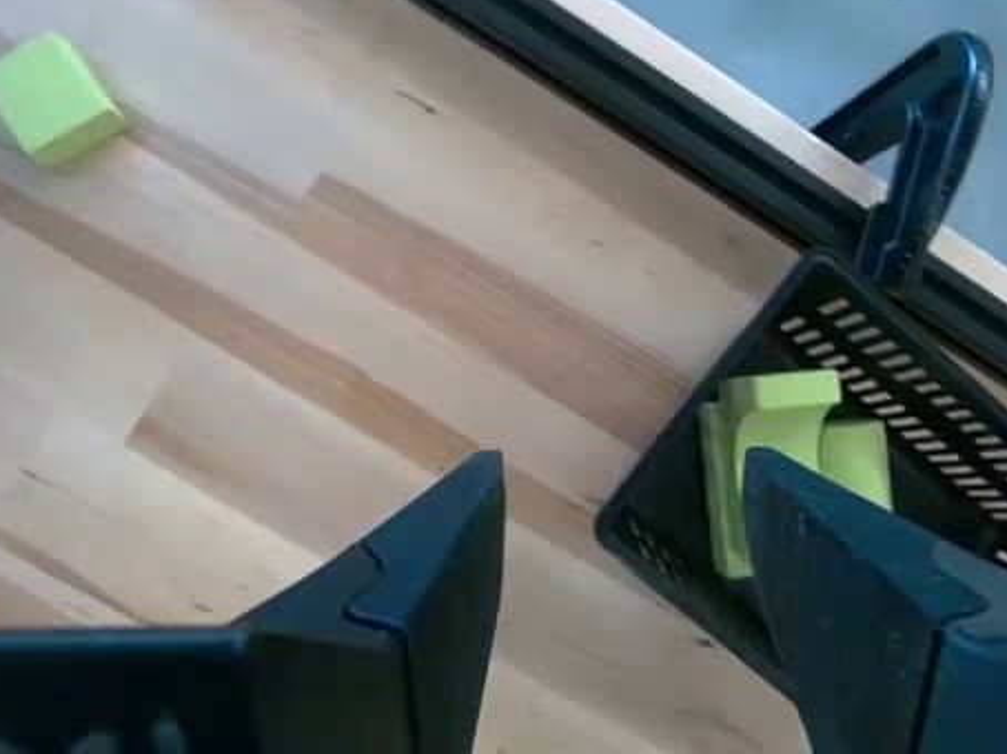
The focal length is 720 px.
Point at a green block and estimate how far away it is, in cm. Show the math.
Pixel: (58, 111)
Endpoints: (10, 127), (89, 74)
Size in the image = sqrt((89 - 10)**2 + (127 - 74)**2) = 95 px
Real size ~ 3.0 cm
Depth = focal length * real size / size in the image = 720 * 3.0 / 95 = 22.7 cm
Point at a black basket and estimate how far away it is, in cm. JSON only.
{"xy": [990, 491], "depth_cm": 26.1}
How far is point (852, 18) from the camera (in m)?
1.202
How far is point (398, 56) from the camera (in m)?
0.258
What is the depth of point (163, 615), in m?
0.237
